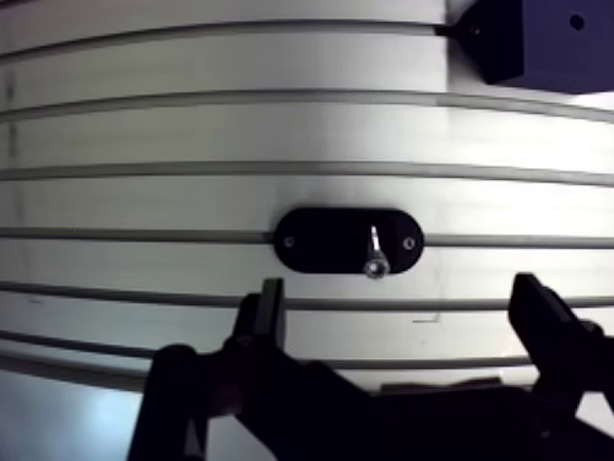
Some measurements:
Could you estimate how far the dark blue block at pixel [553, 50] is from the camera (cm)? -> 23.0 cm or so.
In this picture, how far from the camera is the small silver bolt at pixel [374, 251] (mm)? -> It's roughly 288 mm from the lens.
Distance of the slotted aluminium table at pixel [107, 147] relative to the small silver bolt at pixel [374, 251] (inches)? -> It's about 8.3 in.
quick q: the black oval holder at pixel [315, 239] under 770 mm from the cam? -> yes
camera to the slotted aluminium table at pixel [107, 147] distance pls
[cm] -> 32.9 cm, roughly.
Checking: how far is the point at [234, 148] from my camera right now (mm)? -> 324 mm.
